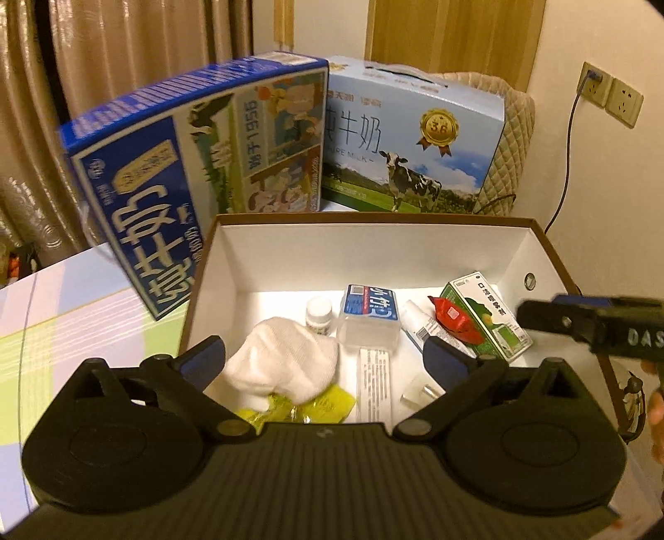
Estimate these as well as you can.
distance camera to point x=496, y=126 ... 280 mm
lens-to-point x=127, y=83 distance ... 849 mm
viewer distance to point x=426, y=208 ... 400 mm
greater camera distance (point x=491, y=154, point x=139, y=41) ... Point x=139, y=41
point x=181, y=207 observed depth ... 267 mm
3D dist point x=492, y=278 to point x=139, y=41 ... 1273 mm
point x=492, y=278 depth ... 359 mm
